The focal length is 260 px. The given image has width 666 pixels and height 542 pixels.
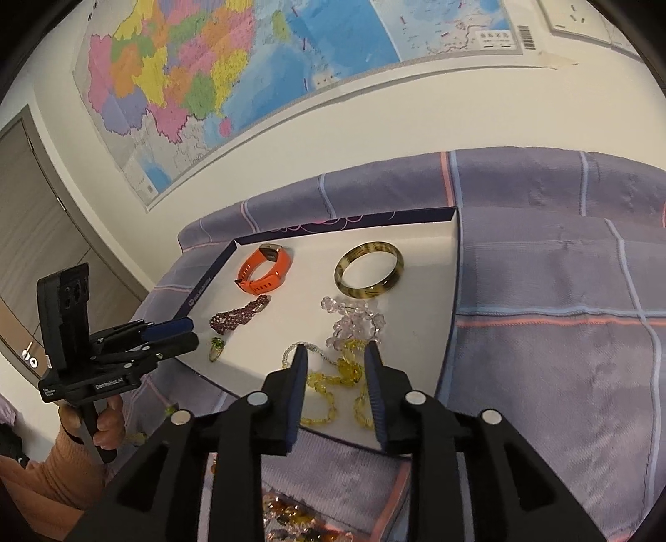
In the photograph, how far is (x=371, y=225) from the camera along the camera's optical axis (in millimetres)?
236

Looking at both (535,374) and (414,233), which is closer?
(535,374)

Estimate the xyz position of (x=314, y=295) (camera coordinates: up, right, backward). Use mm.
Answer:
(-6, -19, -232)

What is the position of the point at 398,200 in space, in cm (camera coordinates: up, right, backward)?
(10.6, 7.7, -28.8)

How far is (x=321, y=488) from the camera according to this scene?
0.12 m

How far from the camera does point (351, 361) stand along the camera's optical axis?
0.16 meters

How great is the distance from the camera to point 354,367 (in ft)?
0.52

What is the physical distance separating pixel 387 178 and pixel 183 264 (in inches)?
16.76

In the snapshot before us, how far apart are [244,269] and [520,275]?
28.8 cm

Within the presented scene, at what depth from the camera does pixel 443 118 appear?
21.2 cm

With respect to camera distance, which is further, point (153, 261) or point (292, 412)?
point (153, 261)

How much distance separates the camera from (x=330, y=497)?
4.37 inches

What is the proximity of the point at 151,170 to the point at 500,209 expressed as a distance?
689mm

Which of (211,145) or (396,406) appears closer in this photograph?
(396,406)

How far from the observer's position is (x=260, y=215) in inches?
15.90

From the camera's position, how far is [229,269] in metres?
0.33

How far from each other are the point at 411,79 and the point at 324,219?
0.740 feet
